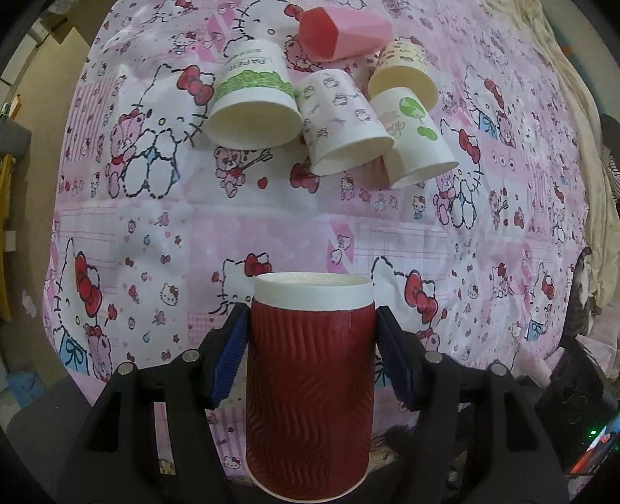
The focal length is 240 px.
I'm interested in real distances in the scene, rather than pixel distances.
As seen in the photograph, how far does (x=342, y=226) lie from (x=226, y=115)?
0.134m

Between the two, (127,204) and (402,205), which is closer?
(127,204)

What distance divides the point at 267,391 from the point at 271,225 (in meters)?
0.135

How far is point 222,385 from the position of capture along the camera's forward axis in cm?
7.2

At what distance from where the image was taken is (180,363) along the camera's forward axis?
0.072 metres

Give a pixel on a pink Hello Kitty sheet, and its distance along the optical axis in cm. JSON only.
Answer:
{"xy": [193, 232], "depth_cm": 18.1}

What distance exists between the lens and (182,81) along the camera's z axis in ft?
0.522

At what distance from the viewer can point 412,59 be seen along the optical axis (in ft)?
0.519

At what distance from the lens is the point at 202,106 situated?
0.564ft

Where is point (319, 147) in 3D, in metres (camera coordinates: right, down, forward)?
(0.005, -0.069, 0.155)

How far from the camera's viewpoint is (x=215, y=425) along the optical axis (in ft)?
0.537

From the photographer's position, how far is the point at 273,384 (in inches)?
3.64

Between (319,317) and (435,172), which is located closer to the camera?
(319,317)

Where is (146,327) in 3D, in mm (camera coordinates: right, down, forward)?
(-139, 66, 158)

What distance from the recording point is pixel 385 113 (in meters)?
0.173

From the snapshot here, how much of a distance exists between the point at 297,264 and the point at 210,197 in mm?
94

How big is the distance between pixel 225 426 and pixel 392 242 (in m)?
0.243

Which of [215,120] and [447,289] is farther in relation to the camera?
[447,289]

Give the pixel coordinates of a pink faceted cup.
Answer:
(341,33)

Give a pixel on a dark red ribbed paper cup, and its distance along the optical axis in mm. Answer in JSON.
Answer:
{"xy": [310, 387], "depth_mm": 88}
